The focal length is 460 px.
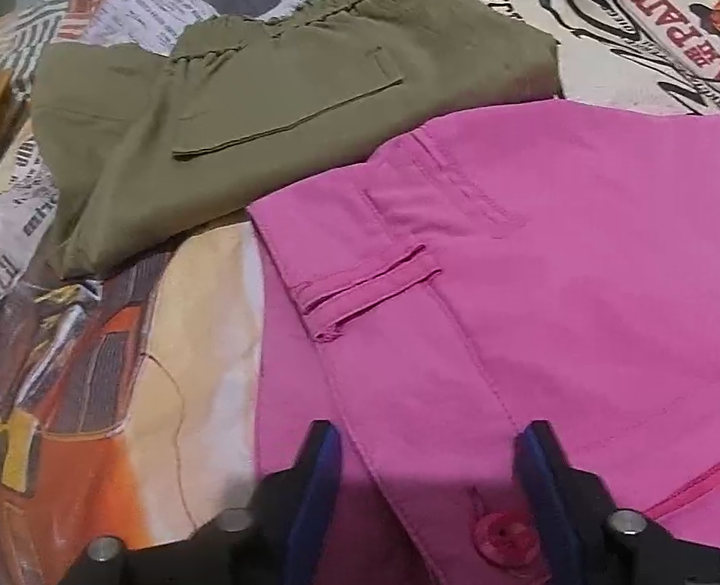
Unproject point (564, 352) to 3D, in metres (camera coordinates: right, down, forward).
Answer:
(0.061, 0.018, 0.129)

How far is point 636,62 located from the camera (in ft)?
0.857

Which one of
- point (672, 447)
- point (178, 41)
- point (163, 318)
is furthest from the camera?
point (178, 41)

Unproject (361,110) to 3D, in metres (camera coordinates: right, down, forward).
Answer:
(-0.001, -0.083, 0.200)

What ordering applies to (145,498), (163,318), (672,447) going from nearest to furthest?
1. (672,447)
2. (145,498)
3. (163,318)

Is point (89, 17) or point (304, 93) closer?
point (304, 93)

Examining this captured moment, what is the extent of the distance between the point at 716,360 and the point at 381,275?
121 millimetres

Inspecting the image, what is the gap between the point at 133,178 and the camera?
218mm

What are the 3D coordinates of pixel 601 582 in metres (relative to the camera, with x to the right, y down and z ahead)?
(0.038, 0.048, 0.057)

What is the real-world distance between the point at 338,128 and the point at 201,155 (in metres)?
0.070

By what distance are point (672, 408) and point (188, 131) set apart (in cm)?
24.8

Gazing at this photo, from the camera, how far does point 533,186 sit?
0.174 m

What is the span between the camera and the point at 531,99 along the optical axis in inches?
7.73

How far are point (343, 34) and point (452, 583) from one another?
0.274 metres

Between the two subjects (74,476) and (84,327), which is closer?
(74,476)

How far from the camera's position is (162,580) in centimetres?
6.6

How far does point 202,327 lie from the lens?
189 millimetres

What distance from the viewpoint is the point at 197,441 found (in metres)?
0.151

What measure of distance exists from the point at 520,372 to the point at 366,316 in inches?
2.00

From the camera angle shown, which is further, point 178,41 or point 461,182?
point 178,41

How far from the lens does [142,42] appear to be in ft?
1.061

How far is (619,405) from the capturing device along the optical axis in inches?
4.56

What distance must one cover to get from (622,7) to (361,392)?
439 mm
